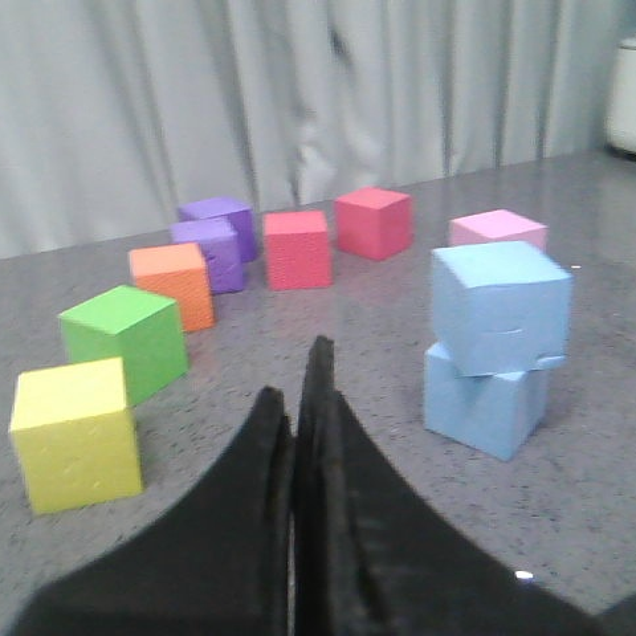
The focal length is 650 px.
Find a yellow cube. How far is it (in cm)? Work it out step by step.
Position in the image: (72, 429)
Edges: (59, 367), (87, 504)
Apparent size = sqrt((87 - 59)^2 + (504 - 367)^2) = 140 px
Real size ≈ 8.2 cm
Depth = focal length * real size / apparent size = 650 * 8.2 / 140 = 38.1 cm
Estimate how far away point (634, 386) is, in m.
0.464
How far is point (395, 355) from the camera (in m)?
0.515
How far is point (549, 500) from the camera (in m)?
0.367
